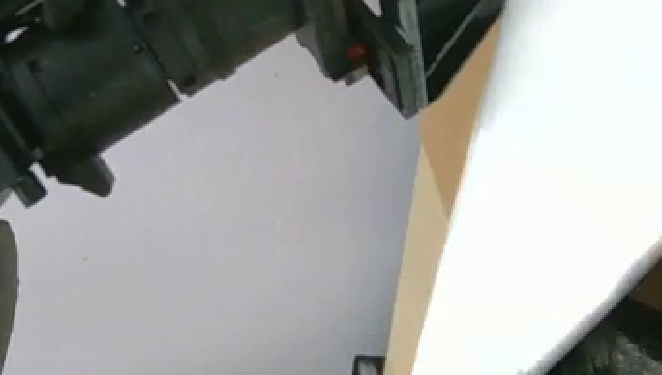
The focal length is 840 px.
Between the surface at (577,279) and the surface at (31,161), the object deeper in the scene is the surface at (31,161).
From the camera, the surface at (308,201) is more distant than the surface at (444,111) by 11 centimeters.
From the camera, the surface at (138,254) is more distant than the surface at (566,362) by 49 centimeters.
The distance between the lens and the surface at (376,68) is 34 centimeters.
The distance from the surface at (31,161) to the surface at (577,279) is 24 centimeters.
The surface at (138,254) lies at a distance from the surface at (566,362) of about 51 centimeters.
